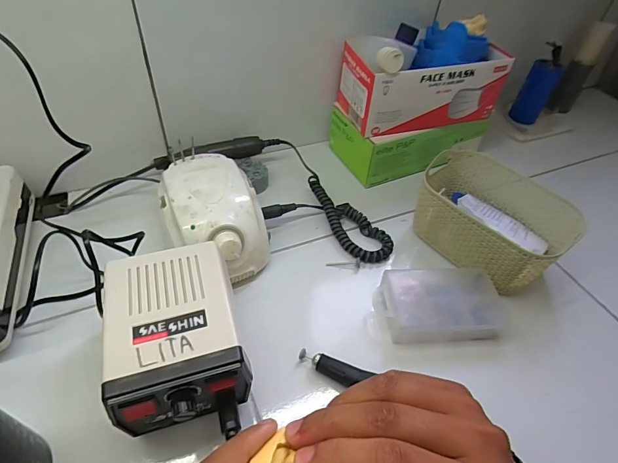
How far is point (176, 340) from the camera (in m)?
0.283
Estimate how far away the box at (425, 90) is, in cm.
51.6
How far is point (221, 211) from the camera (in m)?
0.389
